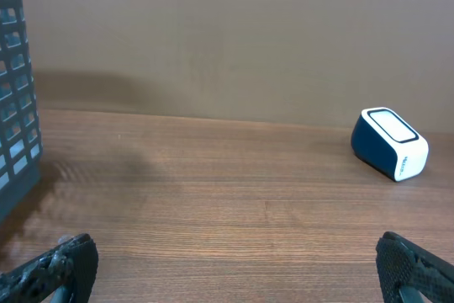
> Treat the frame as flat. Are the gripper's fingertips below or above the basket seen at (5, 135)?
Below
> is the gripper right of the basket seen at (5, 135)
Yep
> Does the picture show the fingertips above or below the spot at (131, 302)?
Above
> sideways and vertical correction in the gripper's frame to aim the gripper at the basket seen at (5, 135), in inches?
9.7 in left / 1.5 in down
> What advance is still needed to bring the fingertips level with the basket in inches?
7.6 in
